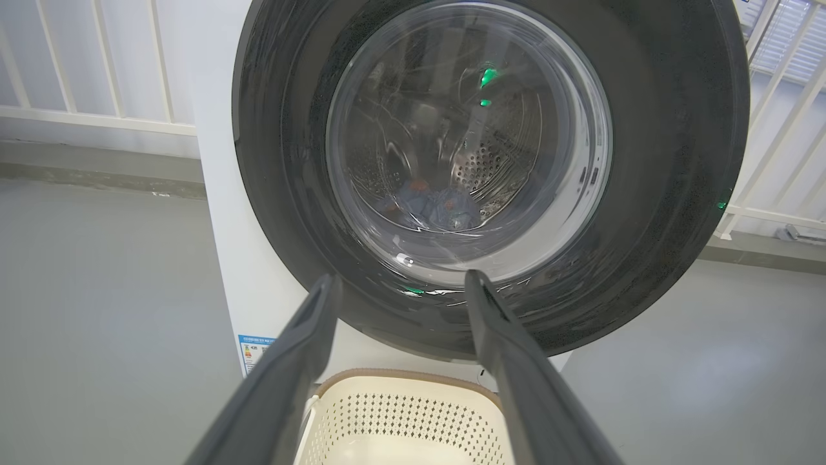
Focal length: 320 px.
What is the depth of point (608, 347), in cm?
73.8
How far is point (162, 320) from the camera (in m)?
0.64
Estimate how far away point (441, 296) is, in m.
0.41
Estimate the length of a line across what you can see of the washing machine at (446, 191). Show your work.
True size ≈ 52.2 cm
Endpoints: (207, 191), (731, 191)
Size in pixels = 731 − 207 = 524 px
